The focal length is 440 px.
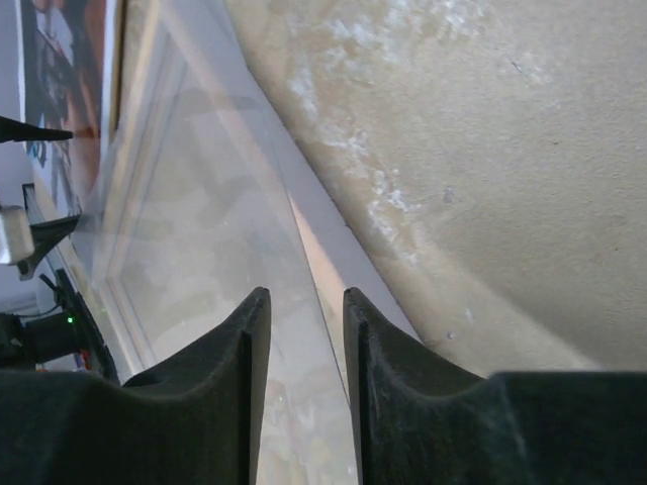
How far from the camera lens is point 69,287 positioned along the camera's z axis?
0.632m

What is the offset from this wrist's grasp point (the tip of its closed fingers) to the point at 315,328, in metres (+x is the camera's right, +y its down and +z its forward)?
(0.002, 0.028, 0.080)

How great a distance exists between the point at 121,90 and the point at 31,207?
0.517 m

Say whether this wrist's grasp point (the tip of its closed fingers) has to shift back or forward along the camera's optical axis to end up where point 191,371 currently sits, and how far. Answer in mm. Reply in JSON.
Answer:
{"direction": "back", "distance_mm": 74}

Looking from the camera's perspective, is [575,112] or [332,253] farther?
[332,253]

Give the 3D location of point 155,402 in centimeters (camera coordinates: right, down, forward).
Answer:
(-1.7, 1.6, 4.4)

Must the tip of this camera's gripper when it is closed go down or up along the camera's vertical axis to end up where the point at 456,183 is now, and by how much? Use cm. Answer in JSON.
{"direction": "up", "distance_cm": 3.8}

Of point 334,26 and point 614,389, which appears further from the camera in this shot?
point 334,26

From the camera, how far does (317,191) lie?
0.203 meters

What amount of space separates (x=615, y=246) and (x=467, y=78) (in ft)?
0.220

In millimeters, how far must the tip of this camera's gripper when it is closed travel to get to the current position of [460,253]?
57

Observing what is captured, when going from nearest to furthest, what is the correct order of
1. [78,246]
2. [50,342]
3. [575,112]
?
[575,112] → [78,246] → [50,342]

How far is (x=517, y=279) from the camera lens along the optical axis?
5.73 inches

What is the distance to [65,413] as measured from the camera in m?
0.032

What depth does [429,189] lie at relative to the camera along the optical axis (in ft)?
0.534

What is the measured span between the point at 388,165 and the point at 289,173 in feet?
0.172

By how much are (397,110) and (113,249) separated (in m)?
0.378

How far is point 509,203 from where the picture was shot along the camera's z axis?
0.142m

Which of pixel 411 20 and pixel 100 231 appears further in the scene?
pixel 100 231

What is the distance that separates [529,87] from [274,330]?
0.185 metres

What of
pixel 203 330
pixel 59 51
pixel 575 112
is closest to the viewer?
pixel 575 112

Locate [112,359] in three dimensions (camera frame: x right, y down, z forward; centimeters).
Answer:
(-27.6, 15.3, 56.1)

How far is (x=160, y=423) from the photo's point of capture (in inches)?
1.81

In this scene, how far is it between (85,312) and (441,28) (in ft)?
2.015

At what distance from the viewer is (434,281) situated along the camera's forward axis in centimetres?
17.0

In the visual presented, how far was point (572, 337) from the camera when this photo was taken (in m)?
0.136

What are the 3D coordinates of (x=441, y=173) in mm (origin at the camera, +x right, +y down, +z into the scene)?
(42, -25, 157)
